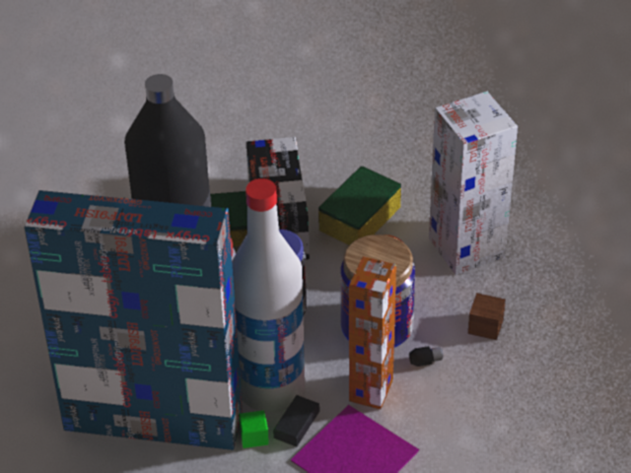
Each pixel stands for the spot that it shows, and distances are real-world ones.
How distant is pixel column 371, row 446 from pixel column 300, row 319? 0.5 feet.
What's the camera's distance to pixel column 242, row 324? 5.7 feet.
Estimate the camera's range to pixel column 359, row 74. 7.3 feet.
